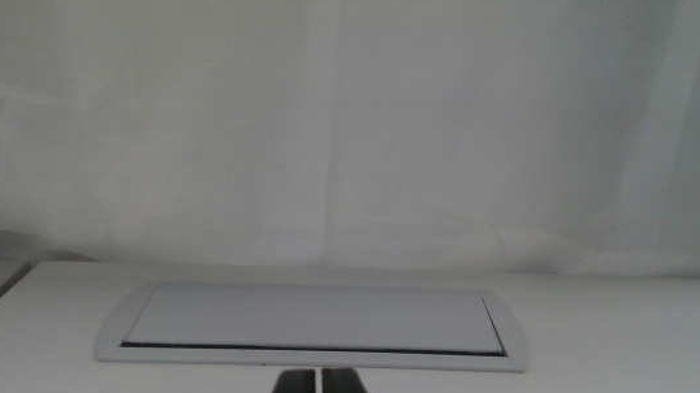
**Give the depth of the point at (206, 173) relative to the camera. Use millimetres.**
554 mm

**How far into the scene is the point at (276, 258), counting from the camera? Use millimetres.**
592 mm

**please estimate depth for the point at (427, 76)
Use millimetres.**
514 mm

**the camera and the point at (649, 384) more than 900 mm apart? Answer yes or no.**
No

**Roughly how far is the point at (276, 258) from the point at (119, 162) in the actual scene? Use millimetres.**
176 mm

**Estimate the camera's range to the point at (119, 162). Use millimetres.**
549 mm

